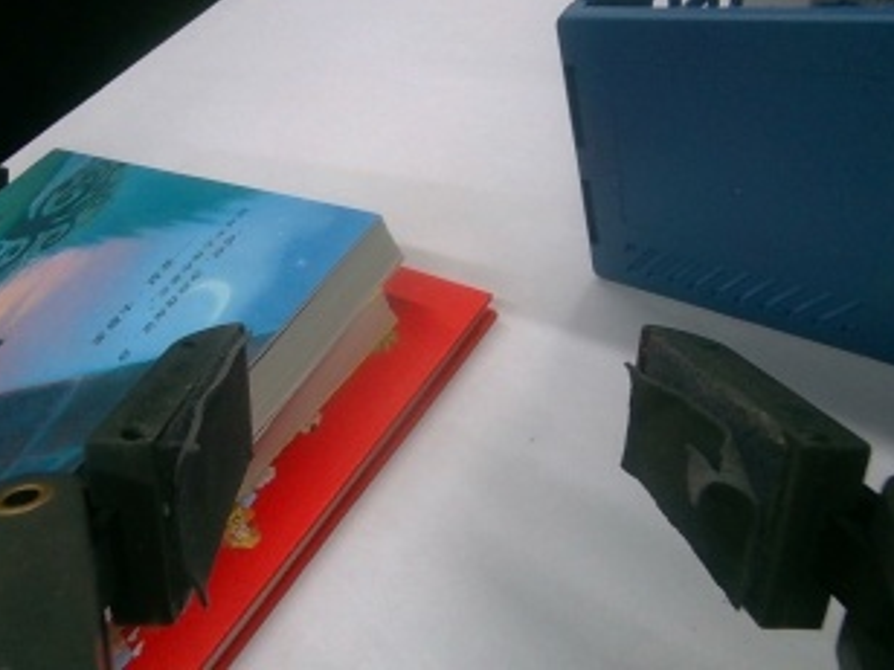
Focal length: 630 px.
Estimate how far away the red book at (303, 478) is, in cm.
19.8
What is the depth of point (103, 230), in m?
0.254
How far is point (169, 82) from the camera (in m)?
0.479
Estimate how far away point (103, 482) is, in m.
0.068
